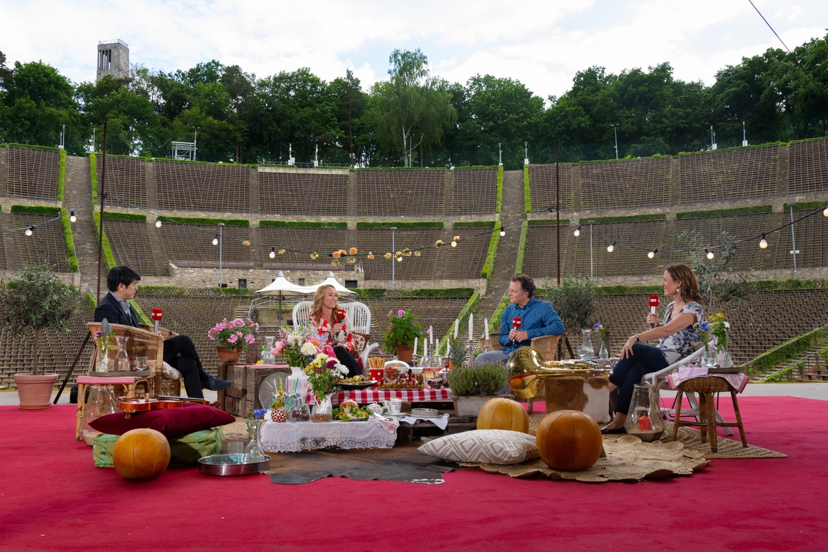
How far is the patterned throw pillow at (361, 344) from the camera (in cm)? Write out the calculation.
Edges: (356, 332), (356, 357)
Actual size: about 29.3 cm
Size in pixels = 357 - 332 = 25 px
Focal length: about 690 px
Depth = focal length * actual size / size in pixels = 690 * 29.3 / 25 = 808.7 cm
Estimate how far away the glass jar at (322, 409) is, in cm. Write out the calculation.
Edges: (326, 394), (326, 422)
Actual size: about 23.3 cm
Size in pixels = 422 - 394 = 28 px
Depth = focal length * actual size / size in pixels = 690 * 23.3 / 28 = 574.2 cm
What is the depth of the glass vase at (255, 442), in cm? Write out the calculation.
Edges: (253, 418), (253, 460)
Actual size: about 29.3 cm
Size in pixels = 460 - 418 = 42 px
Depth = focal length * actual size / size in pixels = 690 * 29.3 / 42 = 481.4 cm
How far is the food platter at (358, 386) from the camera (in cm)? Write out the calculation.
Edges: (338, 386), (376, 384)
Actual size: about 35.6 cm
Size in pixels = sqrt((376 - 338)^2 + (386 - 384)^2) = 38 px
Depth = focal length * actual size / size in pixels = 690 * 35.6 / 38 = 646.4 cm
